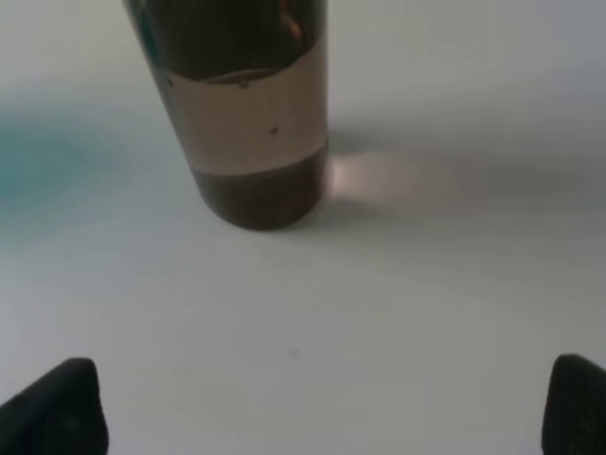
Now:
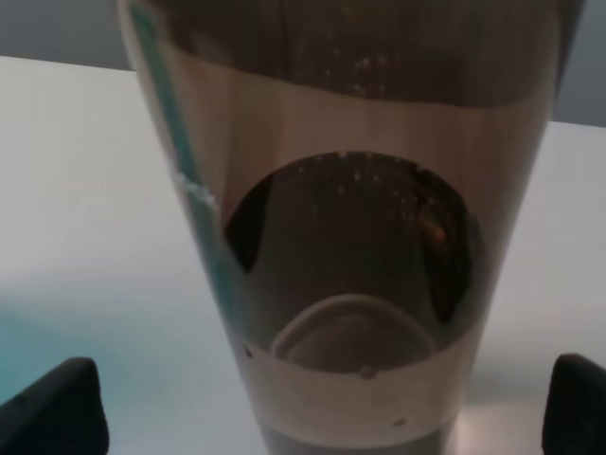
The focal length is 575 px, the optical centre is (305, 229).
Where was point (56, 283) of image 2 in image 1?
[16, 98]
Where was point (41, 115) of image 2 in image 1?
out of view
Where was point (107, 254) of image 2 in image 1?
[55, 73]
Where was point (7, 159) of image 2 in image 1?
out of view
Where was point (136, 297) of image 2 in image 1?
[86, 104]
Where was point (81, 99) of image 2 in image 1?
out of view
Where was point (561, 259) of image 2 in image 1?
[424, 53]
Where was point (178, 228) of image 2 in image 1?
[113, 49]
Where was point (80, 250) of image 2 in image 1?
[31, 71]
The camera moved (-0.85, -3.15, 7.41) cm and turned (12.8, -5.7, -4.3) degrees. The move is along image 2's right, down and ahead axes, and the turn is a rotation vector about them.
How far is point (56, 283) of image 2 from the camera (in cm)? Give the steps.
Match in image 1: (16, 98)
Lens distortion: small
With the camera's turn undone = (16, 98) rotated by (-12.8, 5.7, 4.3) degrees = (96, 214)
Shift in y = 214 - 283 = -69 px
Pixels from centre = 214 - 229 = -15 px
Depth = (focal length * move down - pixels from centre * move ahead) / shift = (575 * (-3.15) - (-15) * 7.41) / (-69) = (-1811.25 - (-111.15)) / (-69) = -1700.1 / (-69) = 24.6 cm
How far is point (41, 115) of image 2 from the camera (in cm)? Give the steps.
Match in image 1: out of view, so can't triangulate
Depth by eye: about 33.5 cm
